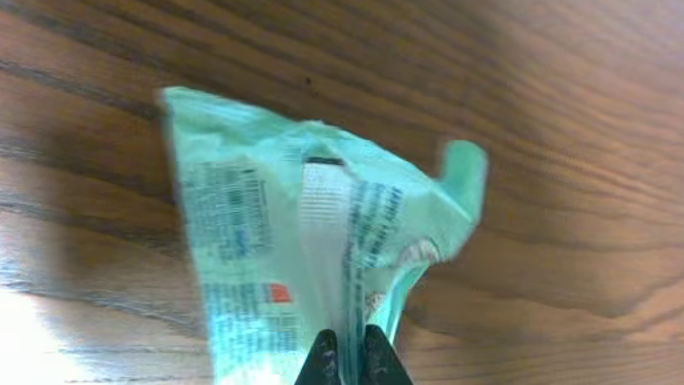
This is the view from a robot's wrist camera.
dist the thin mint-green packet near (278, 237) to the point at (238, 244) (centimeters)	1.1
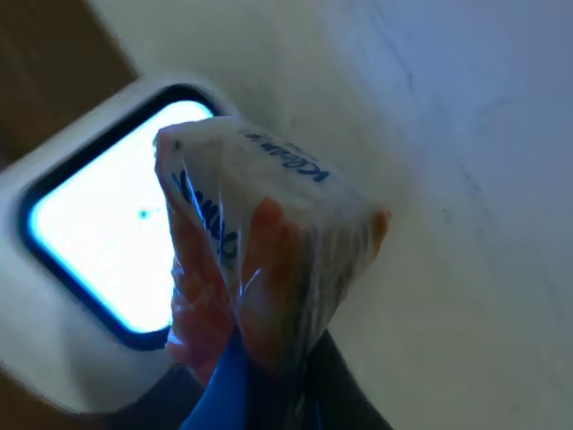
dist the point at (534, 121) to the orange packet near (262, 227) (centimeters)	13.9
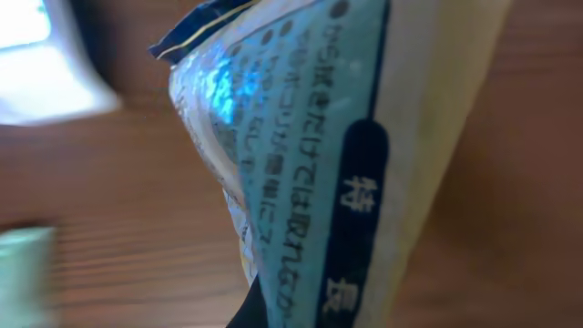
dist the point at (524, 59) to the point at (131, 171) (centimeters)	36.8
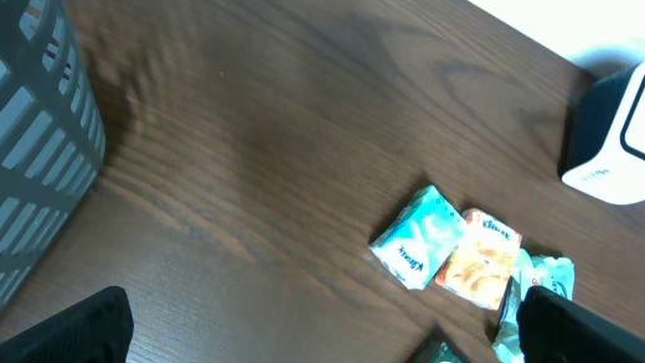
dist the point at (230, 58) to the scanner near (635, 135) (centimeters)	38.2
